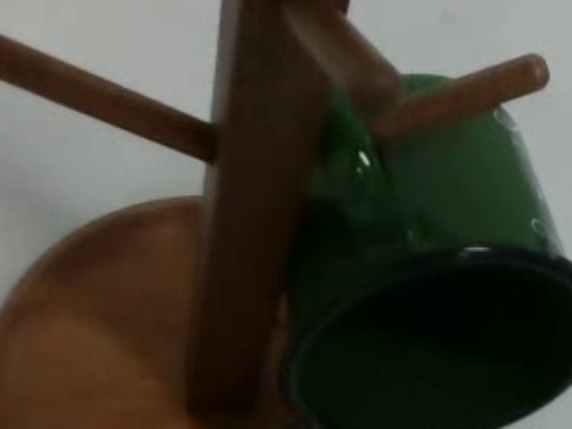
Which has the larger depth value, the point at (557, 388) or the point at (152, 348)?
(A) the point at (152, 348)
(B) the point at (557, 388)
(A)

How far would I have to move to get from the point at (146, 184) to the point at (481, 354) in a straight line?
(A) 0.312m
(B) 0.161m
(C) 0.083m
(B)

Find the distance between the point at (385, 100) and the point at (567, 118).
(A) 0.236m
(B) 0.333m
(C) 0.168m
(B)

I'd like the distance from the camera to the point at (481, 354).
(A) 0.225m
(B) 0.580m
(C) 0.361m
(C)

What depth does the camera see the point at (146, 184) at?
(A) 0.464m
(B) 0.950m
(A)

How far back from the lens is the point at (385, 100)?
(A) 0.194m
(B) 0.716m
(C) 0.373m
(A)

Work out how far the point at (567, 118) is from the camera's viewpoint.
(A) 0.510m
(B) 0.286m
(A)

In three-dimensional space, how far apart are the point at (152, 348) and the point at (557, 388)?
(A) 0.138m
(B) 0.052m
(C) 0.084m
(A)

